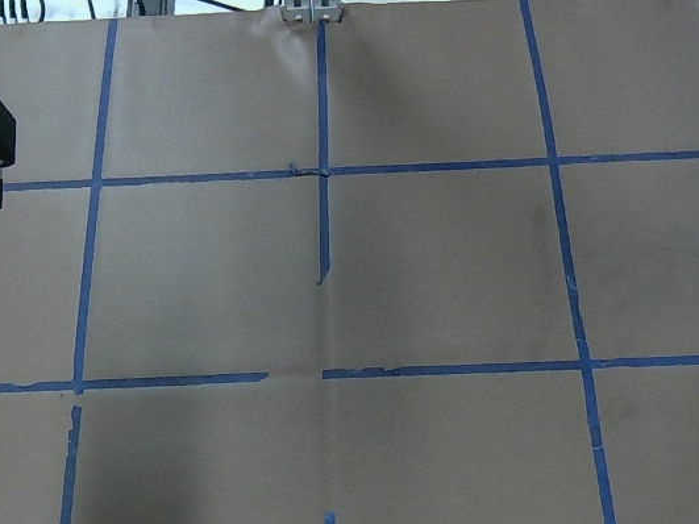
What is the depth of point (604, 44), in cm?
103.5
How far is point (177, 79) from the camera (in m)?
1.044
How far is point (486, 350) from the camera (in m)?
0.882
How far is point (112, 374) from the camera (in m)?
0.899
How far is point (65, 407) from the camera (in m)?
0.886
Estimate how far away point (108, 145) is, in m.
1.008
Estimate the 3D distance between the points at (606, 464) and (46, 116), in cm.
70.6
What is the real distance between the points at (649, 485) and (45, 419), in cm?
56.2
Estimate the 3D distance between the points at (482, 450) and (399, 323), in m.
0.153
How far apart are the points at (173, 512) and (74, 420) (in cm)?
13.6
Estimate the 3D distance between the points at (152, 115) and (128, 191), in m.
0.107
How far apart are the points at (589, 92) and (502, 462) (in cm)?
44.2
